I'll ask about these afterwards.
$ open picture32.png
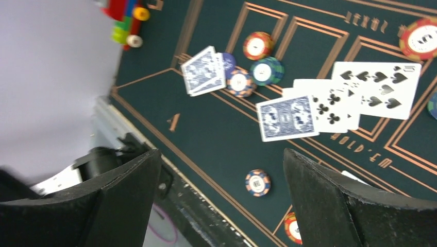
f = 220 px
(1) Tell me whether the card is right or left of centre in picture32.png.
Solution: right
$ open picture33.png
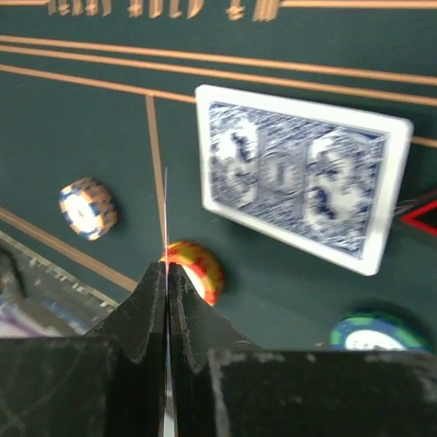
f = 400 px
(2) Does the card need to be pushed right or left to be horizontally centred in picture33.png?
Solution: left
